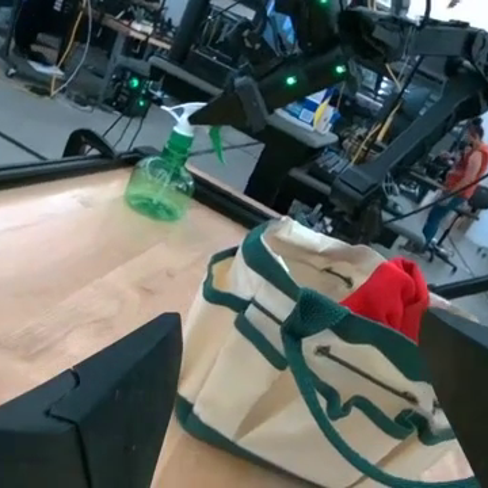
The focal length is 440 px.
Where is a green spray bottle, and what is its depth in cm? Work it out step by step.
Location: (159, 194)
Endpoints: (149, 215), (194, 103)
Size in the image = √((194 - 149)² + (215 - 103)²) = 121 px
True size ≈ 15.7 cm
Depth = focal length × true size / size in the image = 440 × 15.7 / 121 = 57.1 cm
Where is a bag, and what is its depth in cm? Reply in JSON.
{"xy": [305, 392], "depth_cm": 22.2}
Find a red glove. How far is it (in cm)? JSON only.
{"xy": [391, 298], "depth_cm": 28.5}
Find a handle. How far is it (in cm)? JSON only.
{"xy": [315, 316], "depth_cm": 22.5}
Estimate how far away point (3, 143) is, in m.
2.77
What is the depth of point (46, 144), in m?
3.09
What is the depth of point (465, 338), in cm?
8.6
